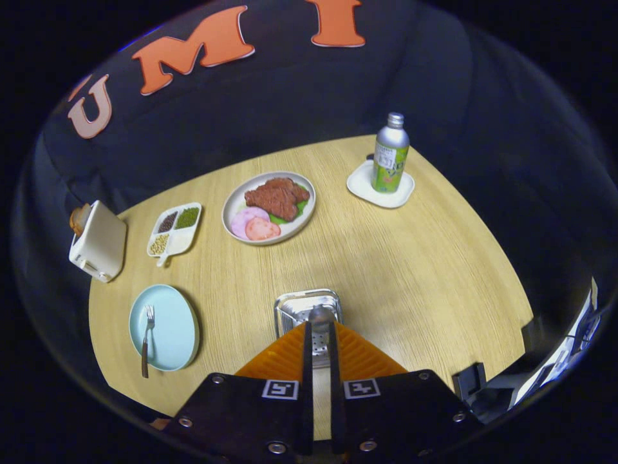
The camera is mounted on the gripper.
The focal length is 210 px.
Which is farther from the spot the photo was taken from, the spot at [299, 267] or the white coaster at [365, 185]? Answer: white coaster at [365, 185]
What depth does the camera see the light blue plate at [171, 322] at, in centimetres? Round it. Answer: 31
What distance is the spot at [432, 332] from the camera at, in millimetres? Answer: 238
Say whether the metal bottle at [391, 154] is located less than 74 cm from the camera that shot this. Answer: Yep.
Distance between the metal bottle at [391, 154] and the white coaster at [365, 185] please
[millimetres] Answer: 116
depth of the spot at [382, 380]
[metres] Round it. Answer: 0.06
